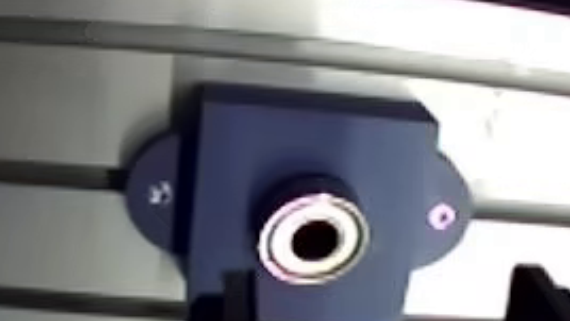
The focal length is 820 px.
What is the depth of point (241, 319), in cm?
14.9
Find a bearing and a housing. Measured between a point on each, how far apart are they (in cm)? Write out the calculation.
Bearing: at (313, 239), depth ≈ 26.2 cm
Housing: at (271, 145), depth ≈ 25.1 cm
Difference across the image ≈ 3.2 cm
Depth difference = 26.2 - 25.1 = 1.1 cm
Distance = √(difference across the image² + depth difference²) = √(3.2² + 1.1²) = 3.4 cm
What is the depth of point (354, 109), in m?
0.253
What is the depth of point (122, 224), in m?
0.285
